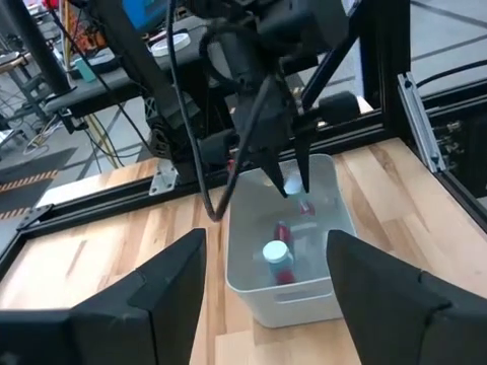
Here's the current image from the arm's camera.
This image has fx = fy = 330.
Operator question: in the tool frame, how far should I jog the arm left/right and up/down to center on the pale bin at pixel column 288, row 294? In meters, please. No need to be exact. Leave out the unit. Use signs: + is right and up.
[0.04, -0.14]
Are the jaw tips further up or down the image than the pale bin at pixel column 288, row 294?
up
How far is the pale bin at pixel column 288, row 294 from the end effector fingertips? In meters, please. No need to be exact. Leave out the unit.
0.21
